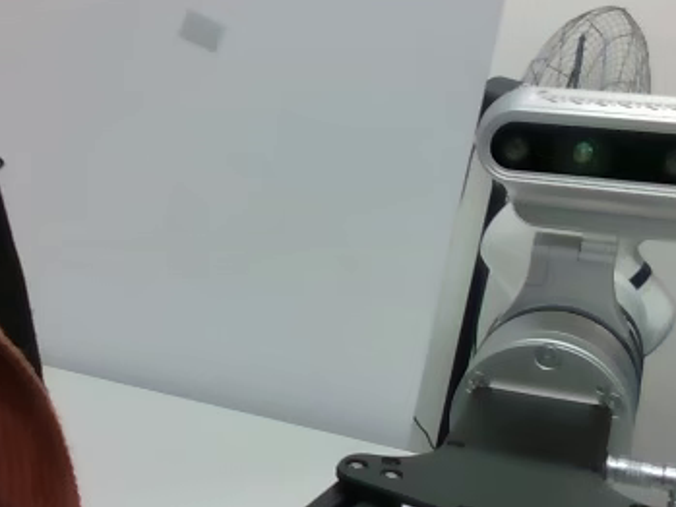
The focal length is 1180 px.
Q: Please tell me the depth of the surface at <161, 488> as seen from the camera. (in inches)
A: 24.9 in
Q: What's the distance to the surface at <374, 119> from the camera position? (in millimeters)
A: 802 mm
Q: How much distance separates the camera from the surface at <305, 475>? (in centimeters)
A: 70.6 cm
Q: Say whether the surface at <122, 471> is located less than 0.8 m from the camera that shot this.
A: yes
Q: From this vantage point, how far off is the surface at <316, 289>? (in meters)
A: 0.821 m
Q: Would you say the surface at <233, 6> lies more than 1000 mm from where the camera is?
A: no
